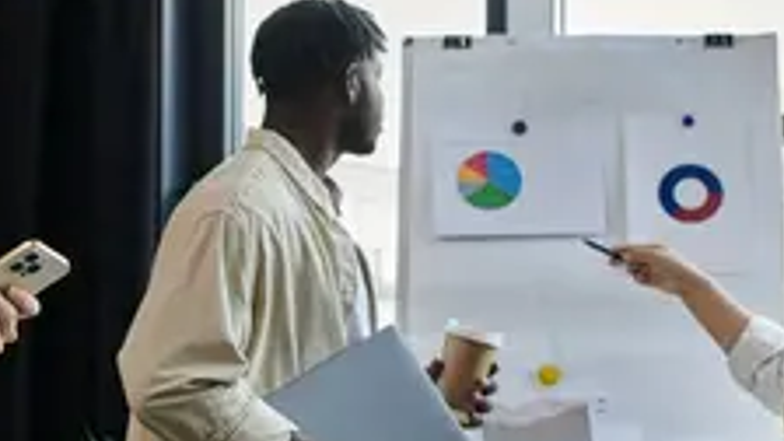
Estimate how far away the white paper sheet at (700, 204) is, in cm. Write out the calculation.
Edge pixels: (715, 117), (716, 275)
Real span: about 22.5 cm
Span in pixels = sqrt((716 - 715)^2 + (275 - 117)^2) = 158 px
Focal length: about 2160 px
Depth = focal length * real span / span in pixels = 2160 * 22.5 / 158 = 307.6 cm
